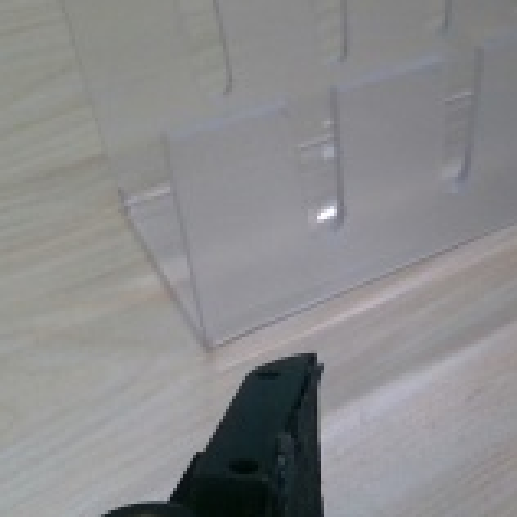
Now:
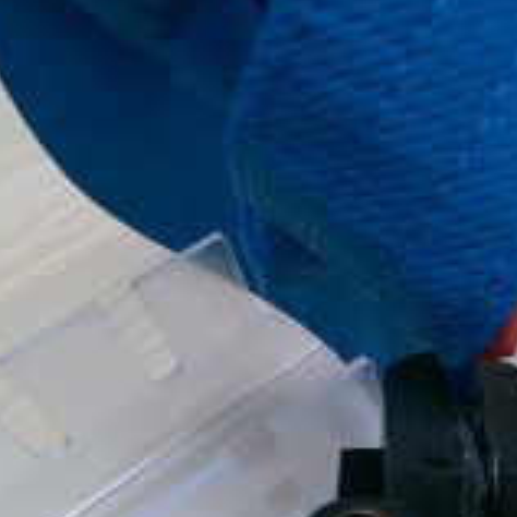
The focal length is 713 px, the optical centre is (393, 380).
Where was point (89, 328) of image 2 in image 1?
out of view
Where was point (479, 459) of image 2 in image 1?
on the gripper
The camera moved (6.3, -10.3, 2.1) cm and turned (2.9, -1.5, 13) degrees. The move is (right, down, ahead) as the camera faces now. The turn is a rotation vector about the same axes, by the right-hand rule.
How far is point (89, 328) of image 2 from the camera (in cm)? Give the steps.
Match in image 1: out of view, so can't triangulate
Depth: about 18.6 cm
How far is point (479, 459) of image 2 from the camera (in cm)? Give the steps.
Match in image 1: it moves with the camera, so can't triangulate
Depth: about 9.0 cm
